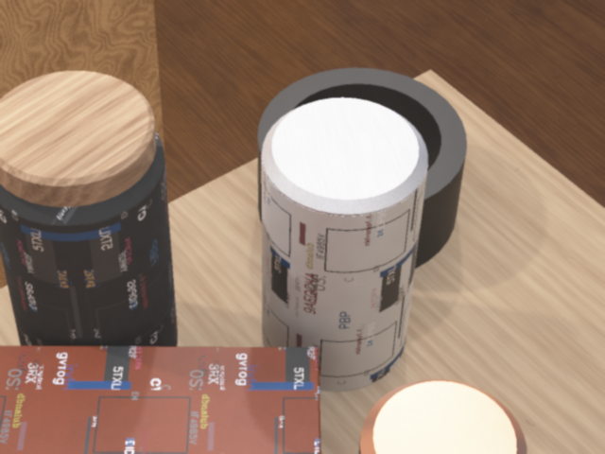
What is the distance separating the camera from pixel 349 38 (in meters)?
2.068

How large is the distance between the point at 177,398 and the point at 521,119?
4.861 ft

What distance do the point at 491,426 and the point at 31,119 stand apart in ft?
0.694

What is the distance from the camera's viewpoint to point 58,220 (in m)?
0.500

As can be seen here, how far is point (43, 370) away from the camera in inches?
21.23

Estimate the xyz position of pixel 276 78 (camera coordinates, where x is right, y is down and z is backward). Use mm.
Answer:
(-39, -221, -1999)

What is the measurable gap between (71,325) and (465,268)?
20.4 cm

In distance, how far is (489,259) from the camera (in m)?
0.653

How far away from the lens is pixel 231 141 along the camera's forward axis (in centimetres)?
190.4

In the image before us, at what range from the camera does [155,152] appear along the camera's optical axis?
0.523 meters

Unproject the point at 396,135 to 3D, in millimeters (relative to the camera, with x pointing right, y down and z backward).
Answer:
(38, -36, -533)

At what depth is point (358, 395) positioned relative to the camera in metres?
0.596

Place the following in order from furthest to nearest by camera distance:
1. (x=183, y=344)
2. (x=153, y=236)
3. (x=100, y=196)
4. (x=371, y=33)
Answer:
(x=371, y=33) → (x=183, y=344) → (x=153, y=236) → (x=100, y=196)

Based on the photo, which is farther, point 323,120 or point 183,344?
point 183,344

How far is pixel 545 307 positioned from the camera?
63.3cm

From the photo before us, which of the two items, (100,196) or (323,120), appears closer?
(100,196)

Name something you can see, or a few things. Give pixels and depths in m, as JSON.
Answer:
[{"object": "can", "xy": [341, 235], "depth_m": 0.518}]

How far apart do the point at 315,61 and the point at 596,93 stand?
424 millimetres
